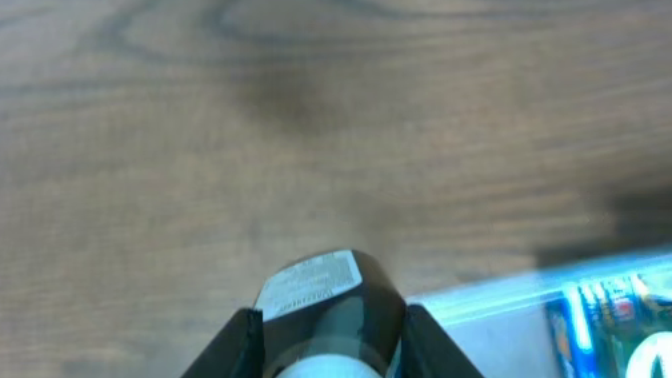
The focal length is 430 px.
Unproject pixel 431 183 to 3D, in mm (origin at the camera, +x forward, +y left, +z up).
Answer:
(343, -74, 4)

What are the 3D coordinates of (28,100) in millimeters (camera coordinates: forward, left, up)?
(339, 251, 72)

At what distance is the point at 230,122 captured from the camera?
0.343 m

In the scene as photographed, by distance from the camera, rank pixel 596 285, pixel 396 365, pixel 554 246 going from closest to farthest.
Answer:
1. pixel 396 365
2. pixel 596 285
3. pixel 554 246

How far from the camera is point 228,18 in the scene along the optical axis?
1.155ft

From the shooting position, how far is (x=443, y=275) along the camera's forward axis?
0.335 m

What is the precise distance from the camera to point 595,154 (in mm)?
350

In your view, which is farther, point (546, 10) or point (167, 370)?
point (546, 10)

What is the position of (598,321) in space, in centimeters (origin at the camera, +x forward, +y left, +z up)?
(30.2, -17.8, -9.0)

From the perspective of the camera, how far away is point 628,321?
0.301m

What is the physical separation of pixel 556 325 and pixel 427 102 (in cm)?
19.1

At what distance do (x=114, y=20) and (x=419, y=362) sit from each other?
379 millimetres

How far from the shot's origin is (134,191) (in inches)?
13.15

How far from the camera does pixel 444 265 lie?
336 millimetres

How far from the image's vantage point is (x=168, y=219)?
13.09 inches

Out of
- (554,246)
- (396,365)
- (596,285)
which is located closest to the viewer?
(396,365)

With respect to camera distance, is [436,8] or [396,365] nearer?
[396,365]

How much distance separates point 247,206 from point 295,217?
0.038 m

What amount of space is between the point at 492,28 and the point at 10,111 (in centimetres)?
40.2

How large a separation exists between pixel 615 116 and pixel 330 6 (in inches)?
9.80

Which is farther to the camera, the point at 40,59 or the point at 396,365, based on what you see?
the point at 40,59

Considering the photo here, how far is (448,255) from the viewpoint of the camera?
33.7cm

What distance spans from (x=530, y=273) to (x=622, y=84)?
0.568ft
